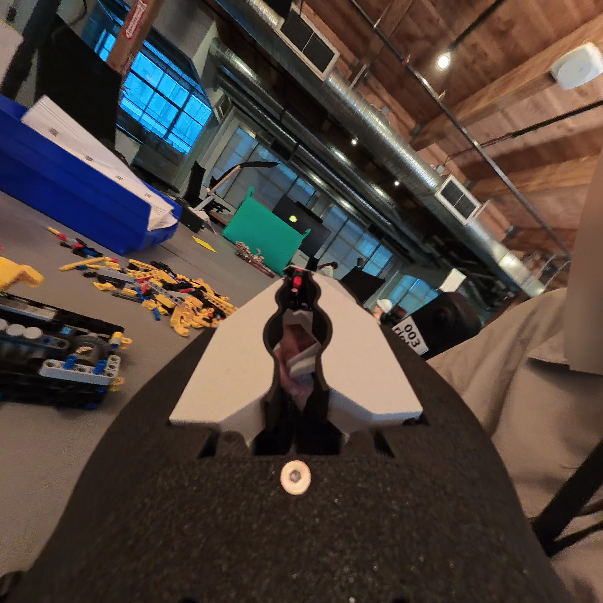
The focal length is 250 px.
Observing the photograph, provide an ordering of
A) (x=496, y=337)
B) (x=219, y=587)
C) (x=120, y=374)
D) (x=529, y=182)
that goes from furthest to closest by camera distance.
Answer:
1. (x=529, y=182)
2. (x=496, y=337)
3. (x=120, y=374)
4. (x=219, y=587)

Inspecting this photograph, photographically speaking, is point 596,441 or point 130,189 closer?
point 596,441

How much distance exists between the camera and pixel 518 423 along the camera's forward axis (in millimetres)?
278

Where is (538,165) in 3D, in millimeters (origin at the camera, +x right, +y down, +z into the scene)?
(2932, -1677, 3131)

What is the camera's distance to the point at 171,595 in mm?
37

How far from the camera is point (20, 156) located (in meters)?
0.349

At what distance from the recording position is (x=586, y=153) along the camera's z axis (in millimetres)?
2649

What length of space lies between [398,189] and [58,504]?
5.700 m

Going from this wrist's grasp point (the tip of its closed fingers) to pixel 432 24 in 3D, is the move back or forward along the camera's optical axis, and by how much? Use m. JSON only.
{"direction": "forward", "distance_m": 2.329}

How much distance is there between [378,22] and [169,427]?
3395 millimetres

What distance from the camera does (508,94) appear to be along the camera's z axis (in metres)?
2.302

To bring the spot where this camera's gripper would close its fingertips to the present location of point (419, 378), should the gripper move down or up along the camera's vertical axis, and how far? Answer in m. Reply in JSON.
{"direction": "down", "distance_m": 0.037}

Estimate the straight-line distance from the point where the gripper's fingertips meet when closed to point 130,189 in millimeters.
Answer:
549

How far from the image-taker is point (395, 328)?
0.894 feet

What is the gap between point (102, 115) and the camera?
1.177 metres

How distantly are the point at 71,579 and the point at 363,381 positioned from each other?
0.067 meters

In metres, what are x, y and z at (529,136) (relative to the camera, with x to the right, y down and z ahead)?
(2.584, -1.872, 2.869)

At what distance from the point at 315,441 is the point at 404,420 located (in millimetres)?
224

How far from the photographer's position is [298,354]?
0.203 metres

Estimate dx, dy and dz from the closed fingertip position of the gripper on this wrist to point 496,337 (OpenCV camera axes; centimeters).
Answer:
(27.6, 6.5, 20.6)

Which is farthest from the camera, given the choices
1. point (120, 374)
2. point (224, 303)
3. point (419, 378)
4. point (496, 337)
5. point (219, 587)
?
point (224, 303)

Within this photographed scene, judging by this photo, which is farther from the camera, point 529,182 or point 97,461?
point 529,182

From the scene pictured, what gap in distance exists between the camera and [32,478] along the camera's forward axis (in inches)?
5.30

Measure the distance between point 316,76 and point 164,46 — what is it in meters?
3.161

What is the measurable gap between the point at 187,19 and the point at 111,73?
4.394m

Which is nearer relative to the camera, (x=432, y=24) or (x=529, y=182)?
(x=432, y=24)

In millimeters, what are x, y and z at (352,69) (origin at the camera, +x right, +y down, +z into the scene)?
(696, -3167, 3450)
